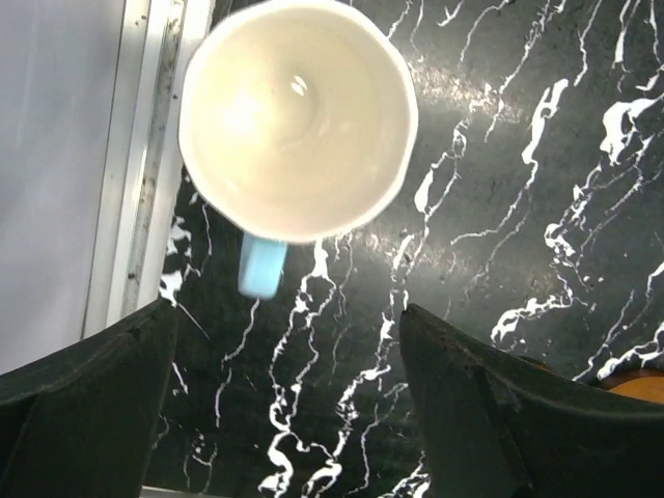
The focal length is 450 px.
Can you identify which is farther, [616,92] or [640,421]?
[616,92]

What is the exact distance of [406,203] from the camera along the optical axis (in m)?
0.292

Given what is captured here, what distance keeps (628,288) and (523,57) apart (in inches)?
7.65

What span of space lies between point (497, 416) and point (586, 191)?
27.7 cm

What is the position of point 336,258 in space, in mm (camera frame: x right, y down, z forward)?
(2, 7, 298)

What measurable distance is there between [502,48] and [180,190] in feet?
0.673

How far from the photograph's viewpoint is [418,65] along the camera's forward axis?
0.857ft

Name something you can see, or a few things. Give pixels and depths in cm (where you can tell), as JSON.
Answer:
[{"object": "blue-handled cup", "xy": [297, 113]}, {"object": "counter", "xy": [535, 156], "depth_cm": 29.6}]

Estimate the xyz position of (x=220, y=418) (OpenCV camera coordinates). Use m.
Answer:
(-0.084, 0.128, 0.330)

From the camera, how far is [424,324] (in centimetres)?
12.6

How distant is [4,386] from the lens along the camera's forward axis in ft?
0.237

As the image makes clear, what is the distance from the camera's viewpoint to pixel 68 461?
76 millimetres

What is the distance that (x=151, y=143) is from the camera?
0.841 feet

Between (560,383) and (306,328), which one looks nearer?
(560,383)

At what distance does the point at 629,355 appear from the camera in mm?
375

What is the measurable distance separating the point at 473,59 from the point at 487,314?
175 millimetres

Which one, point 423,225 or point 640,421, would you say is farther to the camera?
point 423,225

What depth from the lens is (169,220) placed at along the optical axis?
0.269 meters
